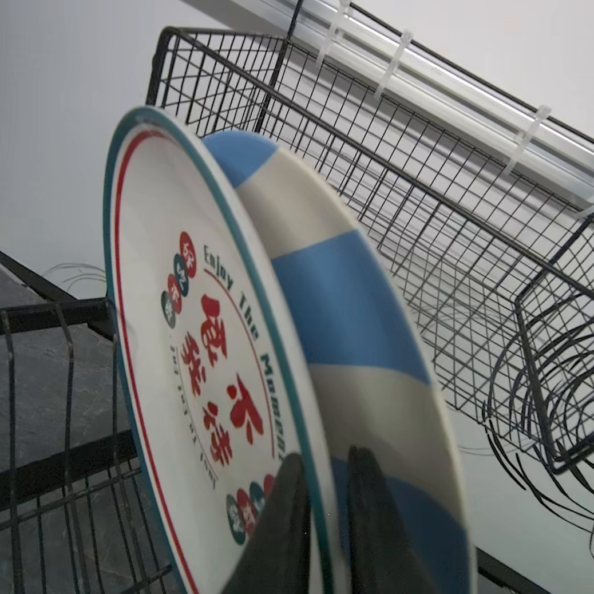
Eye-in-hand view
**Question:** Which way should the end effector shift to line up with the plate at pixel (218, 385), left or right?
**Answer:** The answer is left.

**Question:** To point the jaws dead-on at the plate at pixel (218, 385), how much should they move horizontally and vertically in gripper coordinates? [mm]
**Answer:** In gripper coordinates, pointing the fingers straight at the plate at pixel (218, 385) calls for a shift of 40 millimetres to the left and 24 millimetres down.

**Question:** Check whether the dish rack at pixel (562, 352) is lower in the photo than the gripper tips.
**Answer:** No.

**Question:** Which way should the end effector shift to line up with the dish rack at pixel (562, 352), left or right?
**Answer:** The answer is right.

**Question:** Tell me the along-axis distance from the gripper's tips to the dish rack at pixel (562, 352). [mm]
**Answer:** 231 millimetres along the approach axis.

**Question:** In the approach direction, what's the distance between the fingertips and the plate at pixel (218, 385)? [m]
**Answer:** Something like 0.050 metres.

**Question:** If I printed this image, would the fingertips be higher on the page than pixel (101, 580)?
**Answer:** Yes.

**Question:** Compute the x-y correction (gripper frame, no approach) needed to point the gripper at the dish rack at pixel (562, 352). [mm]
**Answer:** It's 235 millimetres to the right and 168 millimetres down.

